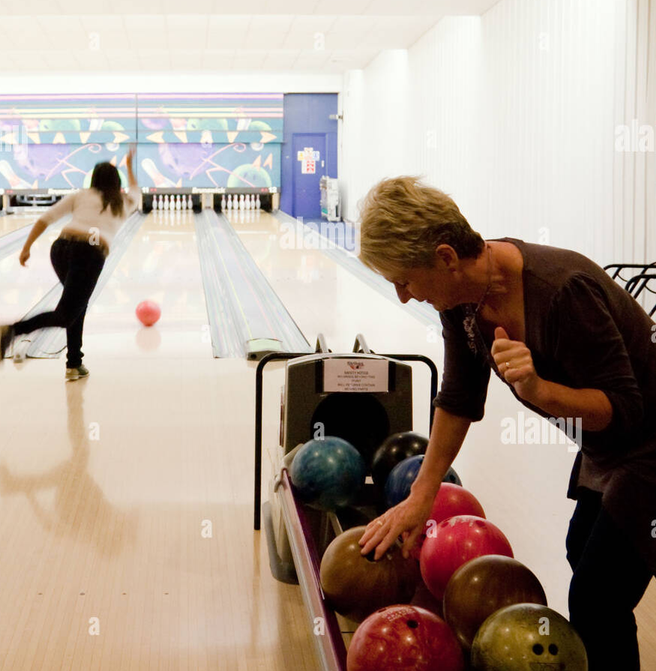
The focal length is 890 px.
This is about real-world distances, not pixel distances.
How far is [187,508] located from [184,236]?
9330 mm

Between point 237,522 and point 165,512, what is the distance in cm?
25

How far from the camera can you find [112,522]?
288 cm

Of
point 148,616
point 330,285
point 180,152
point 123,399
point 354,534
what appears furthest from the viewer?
point 180,152

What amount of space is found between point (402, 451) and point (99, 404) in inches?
84.0

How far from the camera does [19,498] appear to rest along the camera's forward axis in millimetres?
3044

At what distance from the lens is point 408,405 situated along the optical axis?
270 cm

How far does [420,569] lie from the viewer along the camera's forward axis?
6.66 ft

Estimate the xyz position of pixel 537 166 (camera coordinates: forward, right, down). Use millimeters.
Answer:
(6770, 1612, -1306)

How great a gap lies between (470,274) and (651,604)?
142 centimetres

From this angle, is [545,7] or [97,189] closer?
[97,189]

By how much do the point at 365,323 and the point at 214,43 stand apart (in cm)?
556

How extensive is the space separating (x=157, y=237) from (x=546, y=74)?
22.1 feet

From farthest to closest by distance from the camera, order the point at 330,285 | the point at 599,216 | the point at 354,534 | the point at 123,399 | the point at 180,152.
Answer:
the point at 180,152 → the point at 330,285 → the point at 599,216 → the point at 123,399 → the point at 354,534

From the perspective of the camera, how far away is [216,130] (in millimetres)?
15195

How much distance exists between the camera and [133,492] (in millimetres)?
3121

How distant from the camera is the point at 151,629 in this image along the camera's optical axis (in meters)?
2.26

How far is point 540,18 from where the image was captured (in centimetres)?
647

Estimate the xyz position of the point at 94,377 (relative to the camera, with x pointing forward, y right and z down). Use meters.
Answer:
(4.67, -1.23, 0.22)

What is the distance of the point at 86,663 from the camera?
6.89 ft

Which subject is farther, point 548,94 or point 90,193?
point 548,94

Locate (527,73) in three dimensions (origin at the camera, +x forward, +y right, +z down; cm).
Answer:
(685, 157, -206)

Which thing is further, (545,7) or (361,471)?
(545,7)
